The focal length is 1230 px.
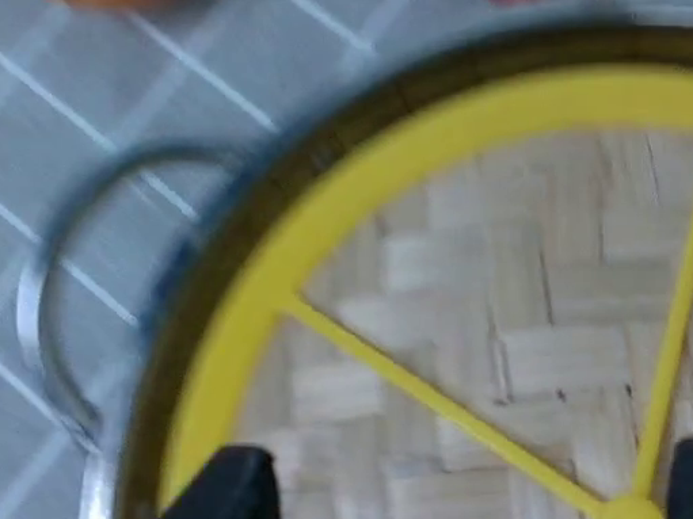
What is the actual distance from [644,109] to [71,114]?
0.25 meters

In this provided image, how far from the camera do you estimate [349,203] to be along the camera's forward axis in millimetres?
345

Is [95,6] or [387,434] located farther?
[95,6]

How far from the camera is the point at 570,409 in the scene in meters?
0.31

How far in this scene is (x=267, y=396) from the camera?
33.7 cm

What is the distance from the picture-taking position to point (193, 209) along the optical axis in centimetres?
46.8

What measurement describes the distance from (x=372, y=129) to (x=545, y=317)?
0.08 m

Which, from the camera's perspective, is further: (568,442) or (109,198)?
(109,198)

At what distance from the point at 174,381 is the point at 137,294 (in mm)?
131

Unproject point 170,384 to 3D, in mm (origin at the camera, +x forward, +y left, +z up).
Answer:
(341, 48, -34)

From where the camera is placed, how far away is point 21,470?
463mm

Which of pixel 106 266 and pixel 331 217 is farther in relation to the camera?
pixel 106 266

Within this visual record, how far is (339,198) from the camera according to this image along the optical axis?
0.35 metres

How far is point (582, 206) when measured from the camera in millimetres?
324

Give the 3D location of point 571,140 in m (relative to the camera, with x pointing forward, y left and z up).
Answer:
(0.333, -0.062, 0.033)

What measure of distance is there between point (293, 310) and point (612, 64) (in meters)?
0.11

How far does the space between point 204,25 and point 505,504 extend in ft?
0.84

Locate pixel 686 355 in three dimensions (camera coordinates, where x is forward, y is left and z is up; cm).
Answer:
(30.2, -8.5, -2.4)

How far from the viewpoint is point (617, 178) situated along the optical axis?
32.5 cm

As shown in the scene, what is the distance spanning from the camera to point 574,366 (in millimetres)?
309

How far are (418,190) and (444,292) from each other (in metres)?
0.03
